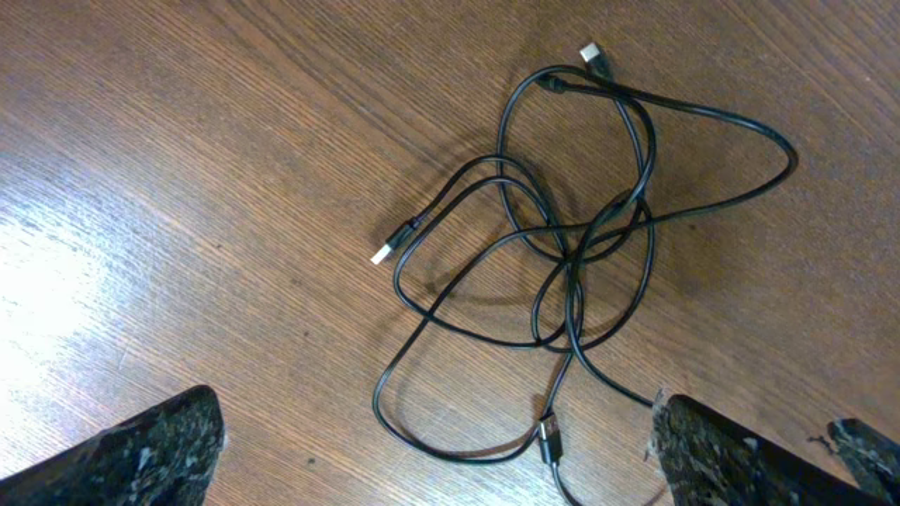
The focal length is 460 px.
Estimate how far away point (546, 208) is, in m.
0.256
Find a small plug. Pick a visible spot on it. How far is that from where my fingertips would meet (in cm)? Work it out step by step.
Where the fingertips would meet: at (446, 415), depth: about 9.5 cm
Small plug: at (549, 427), depth: about 27.8 cm
Ahead = object depth - fingertip depth = 27.8 - 9.5 = 18.3 cm
Right of the fingertips: about 6.1 cm
Down from the fingertips: about 7.2 cm
Distance = sqrt(ahead^2 + right^2 + down^2) = sqrt(18.3^2 + 6.1^2 + 7.2^2) = 20.6 cm
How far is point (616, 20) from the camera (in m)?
0.242
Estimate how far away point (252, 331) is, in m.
0.260
